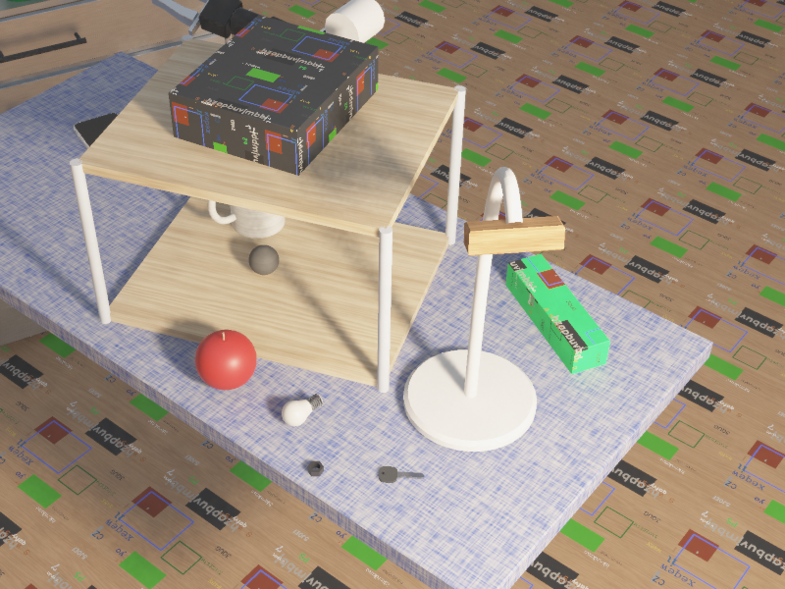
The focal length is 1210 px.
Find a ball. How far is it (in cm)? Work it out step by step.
Pixel: (263, 259)
Edge pixels: (253, 249), (274, 270)
Span in pixels = √((274 − 253)² + (270 − 249)²) = 30 px
Actual span ≈ 3.9 cm
Depth = focal length × actual span ÷ span in pixels = 1210 × 3.9 ÷ 30 = 157.3 cm
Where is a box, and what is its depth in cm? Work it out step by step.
Pixel: (557, 314)
Edge pixels: (537, 327), (576, 298)
Span in pixels = √((576 − 537)² + (327 − 298)²) = 49 px
Actual span ≈ 6.0 cm
Depth = focal length × actual span ÷ span in pixels = 1210 × 6.0 ÷ 49 = 148.2 cm
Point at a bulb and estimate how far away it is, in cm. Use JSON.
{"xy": [300, 409], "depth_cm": 140.3}
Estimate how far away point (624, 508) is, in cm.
231.1
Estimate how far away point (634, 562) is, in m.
2.219
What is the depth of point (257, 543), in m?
2.234
